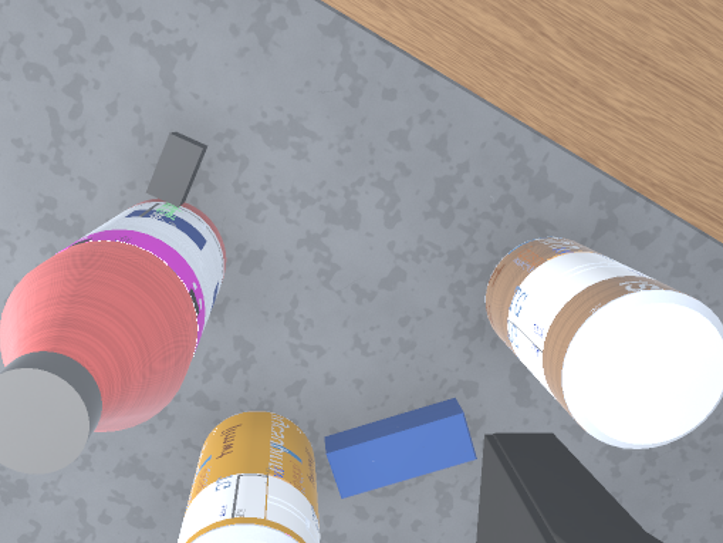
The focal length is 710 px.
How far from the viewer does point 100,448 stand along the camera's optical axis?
0.398 meters

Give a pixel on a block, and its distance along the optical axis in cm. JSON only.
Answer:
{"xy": [176, 168], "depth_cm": 34.6}

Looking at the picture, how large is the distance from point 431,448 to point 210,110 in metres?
0.215

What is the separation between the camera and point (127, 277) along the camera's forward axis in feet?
0.744

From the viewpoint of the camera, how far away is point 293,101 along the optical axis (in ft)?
1.201

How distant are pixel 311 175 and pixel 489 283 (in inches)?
4.39

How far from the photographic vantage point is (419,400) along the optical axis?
41.0 centimetres

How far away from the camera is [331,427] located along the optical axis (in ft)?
1.340

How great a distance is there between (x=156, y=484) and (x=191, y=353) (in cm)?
19.6

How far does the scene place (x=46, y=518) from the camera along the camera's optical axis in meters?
0.404

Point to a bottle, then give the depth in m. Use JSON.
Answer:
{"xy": [100, 334], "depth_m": 0.206}

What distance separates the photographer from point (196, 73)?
0.358m

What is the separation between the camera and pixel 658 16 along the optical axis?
115.9cm

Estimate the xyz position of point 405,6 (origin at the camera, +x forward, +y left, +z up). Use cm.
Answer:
(111.6, -6.5, 40.6)

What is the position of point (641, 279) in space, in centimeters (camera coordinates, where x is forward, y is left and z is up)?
(29.8, -11.1, -0.3)

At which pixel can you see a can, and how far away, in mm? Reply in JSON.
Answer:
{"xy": [250, 532], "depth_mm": 286}

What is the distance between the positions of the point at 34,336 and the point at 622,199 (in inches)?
12.16
